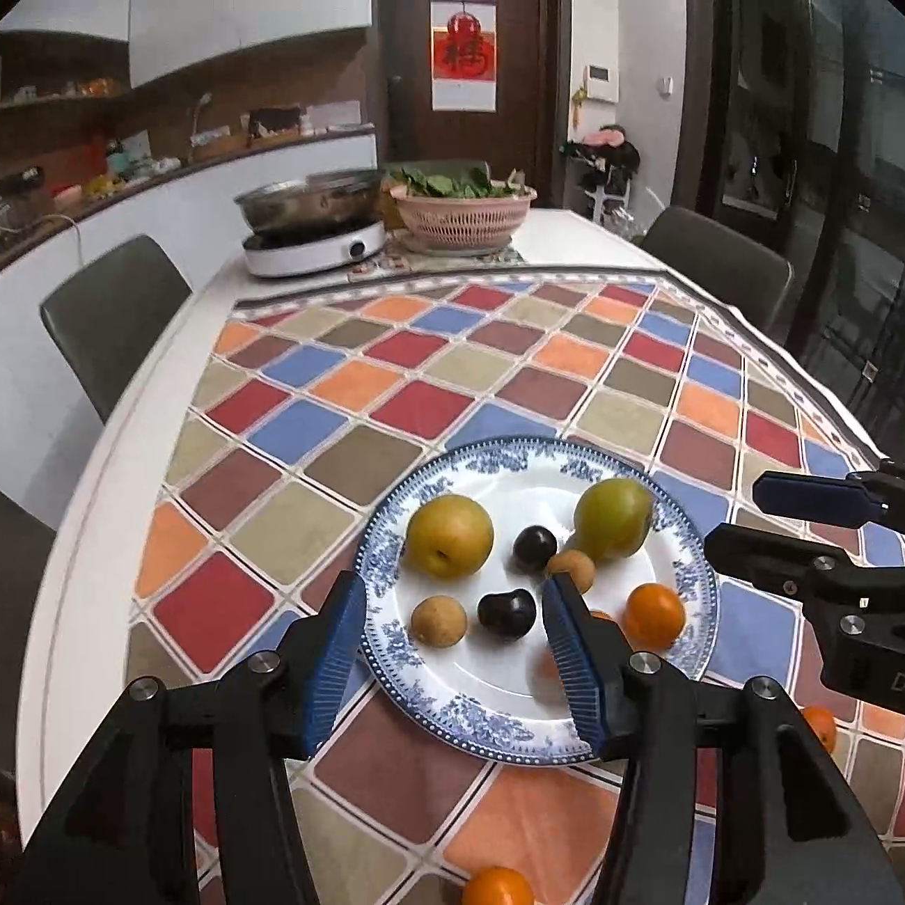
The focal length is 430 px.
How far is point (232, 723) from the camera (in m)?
0.060
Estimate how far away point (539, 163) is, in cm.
185.5
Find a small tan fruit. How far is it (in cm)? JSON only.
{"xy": [436, 622], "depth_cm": 20.2}
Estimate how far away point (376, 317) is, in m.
0.485
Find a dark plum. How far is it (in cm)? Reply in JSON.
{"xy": [506, 615], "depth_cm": 20.5}
